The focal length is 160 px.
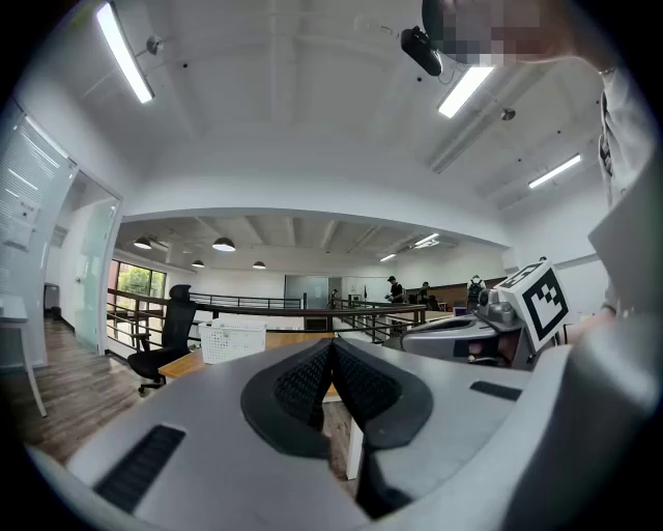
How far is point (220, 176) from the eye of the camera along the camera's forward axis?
1.75 metres

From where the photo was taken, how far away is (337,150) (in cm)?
216.0

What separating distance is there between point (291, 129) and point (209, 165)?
1433mm

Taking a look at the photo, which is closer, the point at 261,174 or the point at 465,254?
the point at 261,174

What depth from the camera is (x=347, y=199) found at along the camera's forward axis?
6.502ft

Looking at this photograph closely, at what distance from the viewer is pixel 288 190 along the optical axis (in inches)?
73.21

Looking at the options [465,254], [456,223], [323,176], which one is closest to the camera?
[323,176]

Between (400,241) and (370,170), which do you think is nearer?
(370,170)

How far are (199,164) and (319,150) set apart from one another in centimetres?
189.3

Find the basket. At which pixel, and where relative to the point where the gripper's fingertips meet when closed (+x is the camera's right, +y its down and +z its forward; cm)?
[233, 341], offset (-50.5, 35.3, 57.3)

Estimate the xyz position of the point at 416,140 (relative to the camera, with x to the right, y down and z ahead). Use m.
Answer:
(1.535, -2.162, 2.119)

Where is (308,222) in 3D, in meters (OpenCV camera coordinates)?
(-0.775, -1.463, 5.478)

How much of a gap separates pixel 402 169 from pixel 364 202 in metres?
1.18

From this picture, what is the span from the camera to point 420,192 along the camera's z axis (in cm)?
230.3

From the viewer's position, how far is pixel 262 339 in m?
0.78

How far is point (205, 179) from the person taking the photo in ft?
5.58

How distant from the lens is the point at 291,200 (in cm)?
183.0

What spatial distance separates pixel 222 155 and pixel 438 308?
688.2 centimetres
